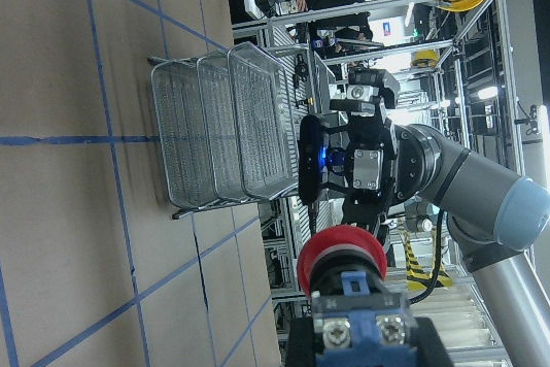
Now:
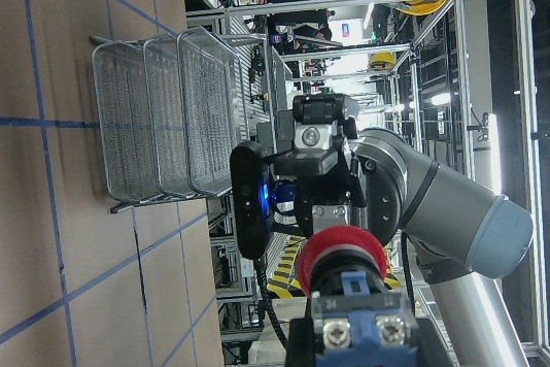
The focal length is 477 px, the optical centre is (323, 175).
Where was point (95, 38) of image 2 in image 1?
[152, 59]
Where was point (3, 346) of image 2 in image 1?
[87, 341]
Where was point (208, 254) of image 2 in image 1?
[262, 255]
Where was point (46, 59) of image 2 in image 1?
[112, 81]
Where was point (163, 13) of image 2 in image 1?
[211, 29]
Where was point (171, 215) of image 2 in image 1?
[227, 220]
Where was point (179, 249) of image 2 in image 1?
[235, 251]
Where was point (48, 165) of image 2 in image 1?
[118, 177]
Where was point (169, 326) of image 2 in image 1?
[229, 324]
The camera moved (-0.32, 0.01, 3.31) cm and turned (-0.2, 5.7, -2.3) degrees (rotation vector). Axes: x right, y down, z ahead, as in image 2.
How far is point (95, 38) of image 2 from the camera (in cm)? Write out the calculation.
Match in image 1: (152, 59)
Lens distortion: small
Corrected for the turn = (152, 59) rotated by (0.2, -5.7, 2.3) degrees = (101, 44)
Shift in x = 101 − 95 = 6 px, too small to triangulate
Depth ≈ 78.4 cm
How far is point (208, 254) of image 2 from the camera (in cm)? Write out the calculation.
Match in image 1: (262, 255)
Lens distortion: small
Corrected for the turn = (262, 255) rotated by (0.2, -5.7, 2.3) degrees = (210, 251)
Shift in y = 251 − 254 = -3 px, too small to triangulate
Depth ≈ 134.2 cm
